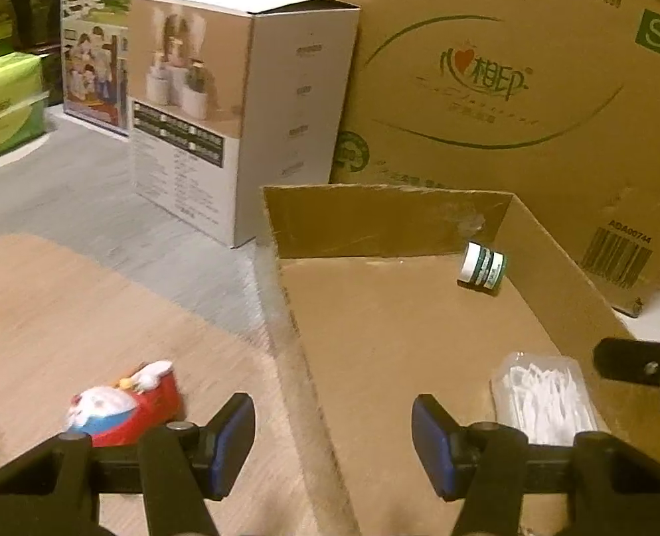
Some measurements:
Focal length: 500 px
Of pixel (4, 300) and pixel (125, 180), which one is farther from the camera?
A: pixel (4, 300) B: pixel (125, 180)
B
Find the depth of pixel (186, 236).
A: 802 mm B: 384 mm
B
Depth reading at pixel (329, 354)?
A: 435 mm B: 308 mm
B
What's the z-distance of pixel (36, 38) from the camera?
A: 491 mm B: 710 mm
A
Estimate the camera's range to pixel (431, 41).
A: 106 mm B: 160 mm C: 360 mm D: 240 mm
C
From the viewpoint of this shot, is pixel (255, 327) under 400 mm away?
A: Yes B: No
A
